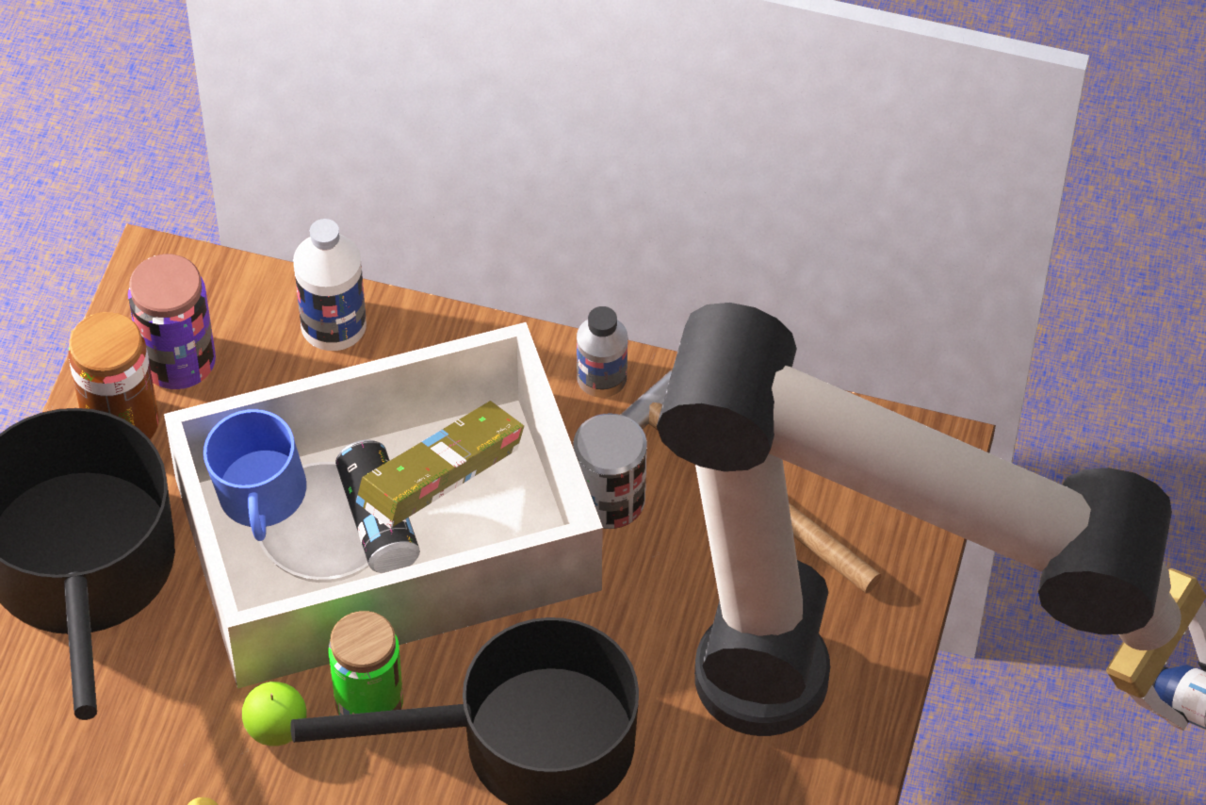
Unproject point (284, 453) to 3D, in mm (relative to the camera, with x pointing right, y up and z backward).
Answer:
(-325, -52, -3526)

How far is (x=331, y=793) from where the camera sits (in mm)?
3376

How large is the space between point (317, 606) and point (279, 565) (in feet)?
0.386

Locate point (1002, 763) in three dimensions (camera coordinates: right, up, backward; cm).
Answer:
(51.0, -46.1, -441.2)

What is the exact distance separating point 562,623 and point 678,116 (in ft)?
2.153

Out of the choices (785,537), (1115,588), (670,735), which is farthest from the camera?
(670,735)

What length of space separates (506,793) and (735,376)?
0.575 m

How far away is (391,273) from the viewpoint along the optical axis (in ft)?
13.615

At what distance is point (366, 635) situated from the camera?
332.8 centimetres

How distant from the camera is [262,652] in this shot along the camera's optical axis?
11.155ft

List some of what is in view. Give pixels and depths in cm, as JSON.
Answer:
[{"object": "jar", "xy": [172, 320], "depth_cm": 353.8}]

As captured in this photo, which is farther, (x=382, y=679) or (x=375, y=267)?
(x=375, y=267)

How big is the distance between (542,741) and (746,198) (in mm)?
741

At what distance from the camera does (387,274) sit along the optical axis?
4154mm

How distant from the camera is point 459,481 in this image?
3.491 m

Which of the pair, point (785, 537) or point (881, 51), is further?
point (881, 51)

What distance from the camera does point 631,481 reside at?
348.2cm

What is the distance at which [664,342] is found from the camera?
13.482 ft
